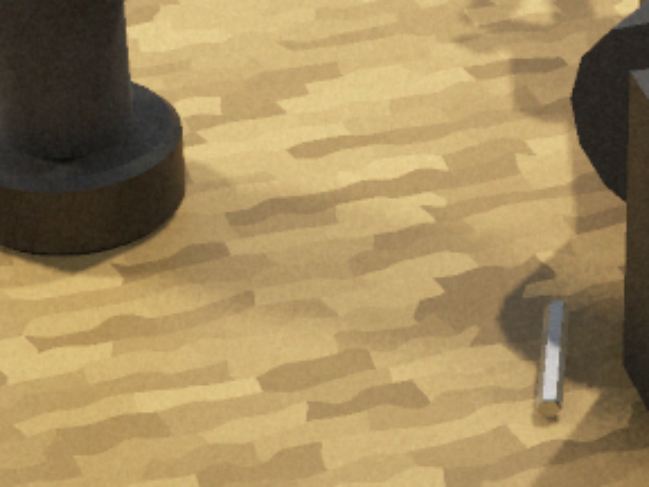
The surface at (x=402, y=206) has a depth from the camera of 1063 mm.
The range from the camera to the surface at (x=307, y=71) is 1157 mm.
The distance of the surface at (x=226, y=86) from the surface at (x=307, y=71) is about 36 mm.
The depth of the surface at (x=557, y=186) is 1071 mm.
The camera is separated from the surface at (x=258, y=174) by 1087 mm.
